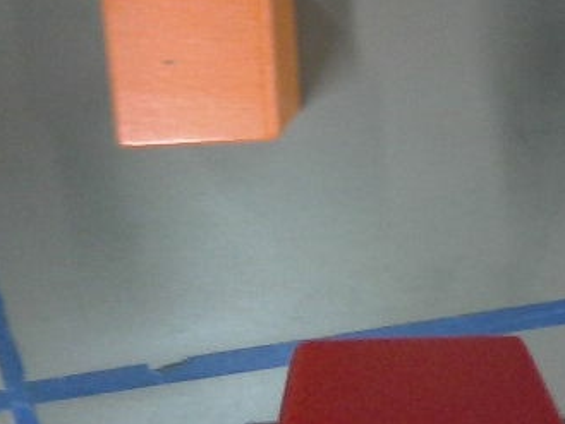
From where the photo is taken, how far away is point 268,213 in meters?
0.294

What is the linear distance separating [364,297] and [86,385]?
116 mm

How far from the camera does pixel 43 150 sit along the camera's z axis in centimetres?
30.0

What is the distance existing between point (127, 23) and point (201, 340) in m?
0.132

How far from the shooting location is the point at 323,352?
0.538 feet

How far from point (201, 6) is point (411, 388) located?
0.128 m

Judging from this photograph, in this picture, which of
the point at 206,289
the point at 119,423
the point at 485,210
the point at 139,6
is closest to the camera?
the point at 139,6

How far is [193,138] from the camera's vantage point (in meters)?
0.237

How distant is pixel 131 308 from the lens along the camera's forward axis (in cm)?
31.3

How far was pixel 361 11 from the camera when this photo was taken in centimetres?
26.8

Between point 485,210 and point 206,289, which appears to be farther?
point 206,289

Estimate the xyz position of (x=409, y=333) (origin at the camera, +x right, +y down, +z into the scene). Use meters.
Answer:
(0.048, 0.046, 0.302)

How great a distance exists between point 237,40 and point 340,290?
0.363 ft

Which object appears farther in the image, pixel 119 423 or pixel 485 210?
pixel 119 423

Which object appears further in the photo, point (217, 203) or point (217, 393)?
point (217, 393)

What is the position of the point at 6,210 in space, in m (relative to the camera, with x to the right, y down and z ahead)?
(-0.103, -0.001, 0.309)

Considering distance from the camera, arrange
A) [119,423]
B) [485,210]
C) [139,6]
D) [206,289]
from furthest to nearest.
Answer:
[119,423]
[206,289]
[485,210]
[139,6]

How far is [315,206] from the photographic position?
29.0 cm

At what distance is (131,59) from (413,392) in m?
0.134

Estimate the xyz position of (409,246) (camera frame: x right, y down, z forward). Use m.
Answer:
(0.046, 0.013, 0.289)

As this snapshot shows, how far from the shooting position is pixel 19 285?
317 mm

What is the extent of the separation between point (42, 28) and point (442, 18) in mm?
140

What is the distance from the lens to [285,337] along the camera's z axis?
30.6 cm
